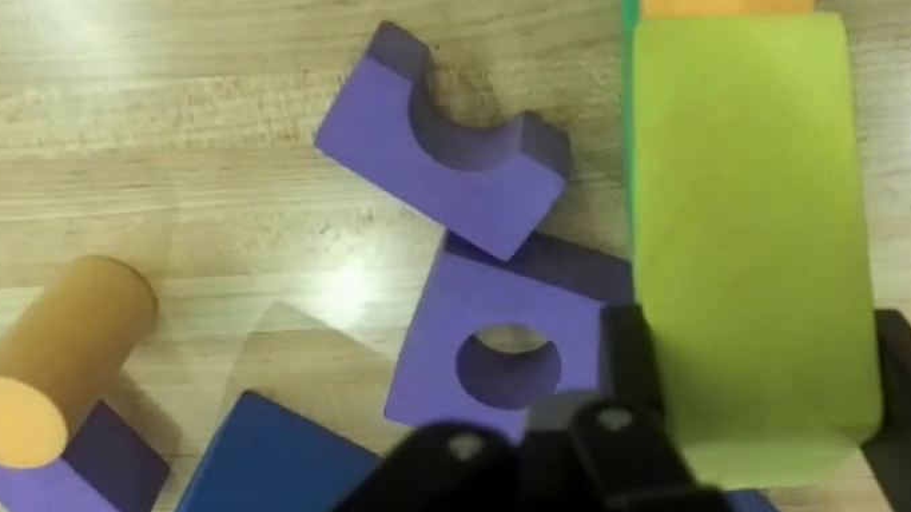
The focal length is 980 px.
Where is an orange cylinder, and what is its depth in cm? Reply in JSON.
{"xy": [18, 408], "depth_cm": 31.3}
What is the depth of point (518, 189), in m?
0.318
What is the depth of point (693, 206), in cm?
16.6
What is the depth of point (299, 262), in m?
0.376
